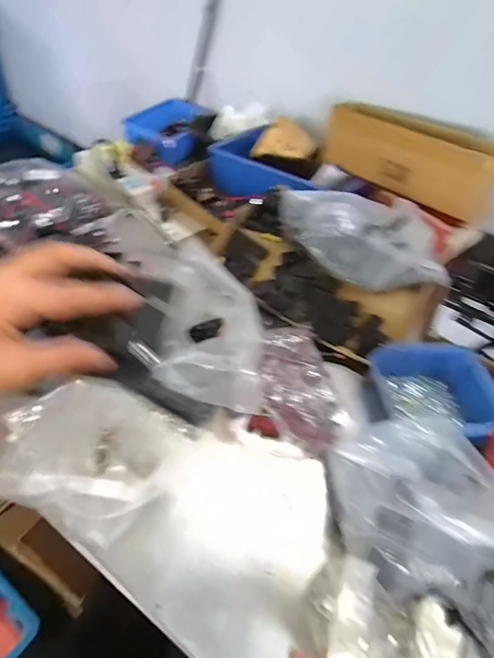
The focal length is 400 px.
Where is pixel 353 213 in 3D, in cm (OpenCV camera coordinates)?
(14.8, -16.1, 55.2)

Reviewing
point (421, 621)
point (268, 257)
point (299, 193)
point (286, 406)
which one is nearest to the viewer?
point (421, 621)

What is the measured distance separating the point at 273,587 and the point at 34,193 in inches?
23.29

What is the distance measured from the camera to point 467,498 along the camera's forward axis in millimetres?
317

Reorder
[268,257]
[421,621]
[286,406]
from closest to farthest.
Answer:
1. [421,621]
2. [286,406]
3. [268,257]

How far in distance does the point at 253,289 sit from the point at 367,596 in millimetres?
420

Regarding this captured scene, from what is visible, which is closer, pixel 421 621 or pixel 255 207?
pixel 421 621

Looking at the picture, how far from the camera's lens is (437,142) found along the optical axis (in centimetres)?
61.8

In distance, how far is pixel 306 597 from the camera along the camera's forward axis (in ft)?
1.230

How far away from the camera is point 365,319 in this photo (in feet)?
1.894

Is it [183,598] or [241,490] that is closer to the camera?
[183,598]

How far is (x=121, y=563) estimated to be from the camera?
39.1cm

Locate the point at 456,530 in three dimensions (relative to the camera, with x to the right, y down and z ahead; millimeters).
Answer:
(151, 146, 288)

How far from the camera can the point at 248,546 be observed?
402 mm

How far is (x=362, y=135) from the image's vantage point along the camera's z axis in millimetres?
701

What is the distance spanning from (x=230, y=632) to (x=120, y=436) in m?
0.210

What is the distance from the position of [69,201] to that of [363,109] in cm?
50.5

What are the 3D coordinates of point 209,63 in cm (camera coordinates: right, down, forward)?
(-8.4, -58.9, 88.2)

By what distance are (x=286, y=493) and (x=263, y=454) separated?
0.164 ft

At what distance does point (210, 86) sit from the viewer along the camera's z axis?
91.6 centimetres

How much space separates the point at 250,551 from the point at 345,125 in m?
0.689

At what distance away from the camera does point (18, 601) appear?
0.743 meters

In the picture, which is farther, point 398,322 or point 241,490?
point 398,322
